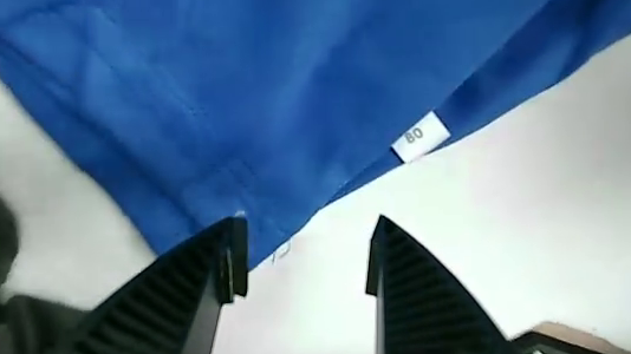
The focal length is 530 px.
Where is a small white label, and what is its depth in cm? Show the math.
Pixel: (421, 137)
Edges: (399, 158), (441, 123)
Size in the image = sqrt((441 - 399)**2 + (158 - 123)**2) = 55 px
Actual size ~ 1.6 cm
Distance from the camera = focal length * actual size / size in the image = 530 * 1.6 / 55 = 15.4 cm
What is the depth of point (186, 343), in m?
0.090
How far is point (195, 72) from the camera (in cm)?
14.6
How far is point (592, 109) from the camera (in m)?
0.163
